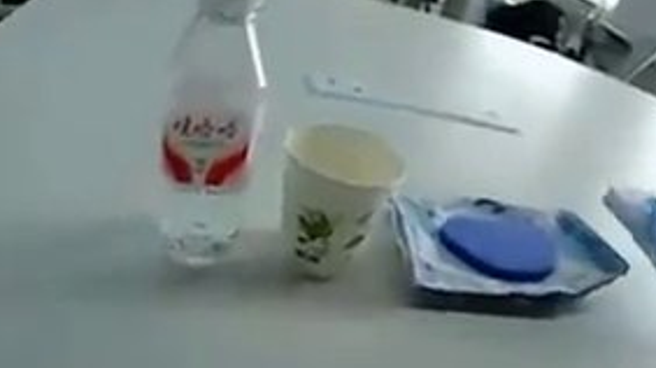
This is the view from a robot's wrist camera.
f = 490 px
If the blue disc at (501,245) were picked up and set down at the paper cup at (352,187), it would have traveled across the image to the left.
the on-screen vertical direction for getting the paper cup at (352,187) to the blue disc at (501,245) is down
